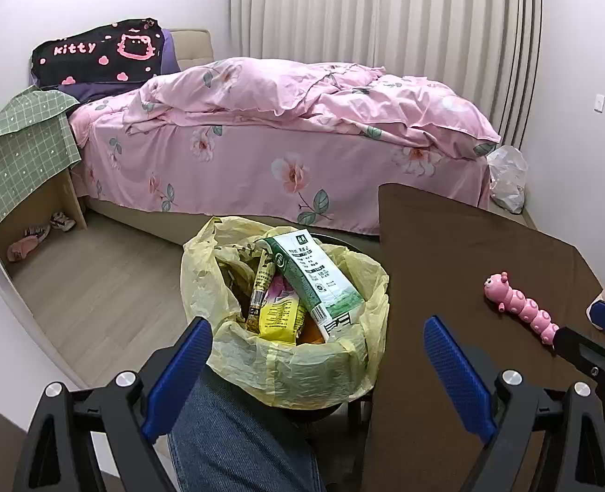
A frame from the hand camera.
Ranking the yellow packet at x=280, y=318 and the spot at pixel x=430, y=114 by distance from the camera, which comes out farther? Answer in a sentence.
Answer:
For the yellow packet at x=280, y=318 versus the spot at pixel x=430, y=114, the deeper object is the spot at pixel x=430, y=114.
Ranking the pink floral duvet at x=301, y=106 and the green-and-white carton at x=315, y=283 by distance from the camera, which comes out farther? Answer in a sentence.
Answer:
For the pink floral duvet at x=301, y=106 versus the green-and-white carton at x=315, y=283, the deeper object is the pink floral duvet.
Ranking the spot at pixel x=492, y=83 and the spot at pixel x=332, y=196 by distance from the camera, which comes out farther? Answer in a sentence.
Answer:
For the spot at pixel x=492, y=83 versus the spot at pixel x=332, y=196, the deeper object is the spot at pixel x=492, y=83.
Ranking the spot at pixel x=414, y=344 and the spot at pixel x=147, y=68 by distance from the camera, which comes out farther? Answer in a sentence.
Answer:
For the spot at pixel x=414, y=344 versus the spot at pixel x=147, y=68, the deeper object is the spot at pixel x=147, y=68.
